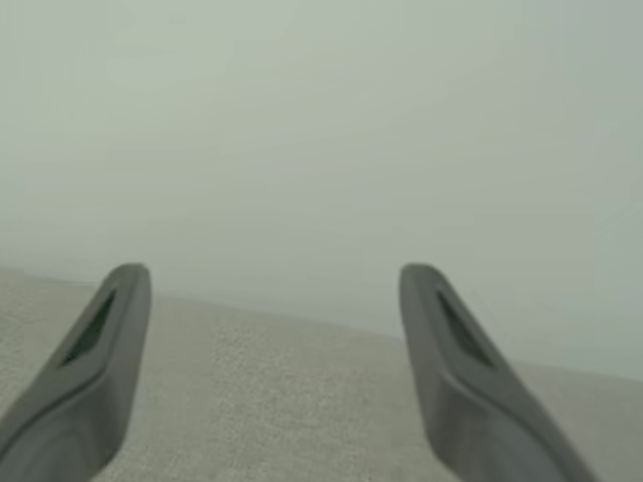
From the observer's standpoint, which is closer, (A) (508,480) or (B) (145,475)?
(A) (508,480)

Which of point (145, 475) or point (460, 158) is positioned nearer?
point (145, 475)

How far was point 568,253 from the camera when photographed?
0.598 meters

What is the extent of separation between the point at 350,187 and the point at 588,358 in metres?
0.287

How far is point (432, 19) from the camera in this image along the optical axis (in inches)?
21.80

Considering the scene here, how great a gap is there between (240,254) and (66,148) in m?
0.227

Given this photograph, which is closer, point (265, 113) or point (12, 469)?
point (12, 469)

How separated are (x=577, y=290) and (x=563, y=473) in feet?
1.904

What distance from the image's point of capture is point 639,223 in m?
0.577

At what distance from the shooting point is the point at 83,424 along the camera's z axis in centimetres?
7.9

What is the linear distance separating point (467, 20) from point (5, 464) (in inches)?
21.71

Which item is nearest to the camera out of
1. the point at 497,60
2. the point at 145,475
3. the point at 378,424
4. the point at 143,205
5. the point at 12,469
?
the point at 12,469

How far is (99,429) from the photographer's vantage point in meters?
0.082

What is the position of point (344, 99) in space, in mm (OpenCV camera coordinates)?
(20, -133, 590)

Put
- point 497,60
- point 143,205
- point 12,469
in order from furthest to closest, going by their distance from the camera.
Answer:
point 143,205 → point 497,60 → point 12,469

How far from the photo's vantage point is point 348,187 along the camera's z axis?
61.7 cm

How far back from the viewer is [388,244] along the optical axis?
0.628 metres

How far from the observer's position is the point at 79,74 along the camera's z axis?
2.082 feet

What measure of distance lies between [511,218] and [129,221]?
400 millimetres

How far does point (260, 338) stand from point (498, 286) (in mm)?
280

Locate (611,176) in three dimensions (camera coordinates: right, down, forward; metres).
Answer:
(0.254, -0.057, 0.568)

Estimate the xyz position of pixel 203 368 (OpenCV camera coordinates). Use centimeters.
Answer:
(-7.7, 8.3, 39.7)

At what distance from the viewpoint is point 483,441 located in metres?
0.076
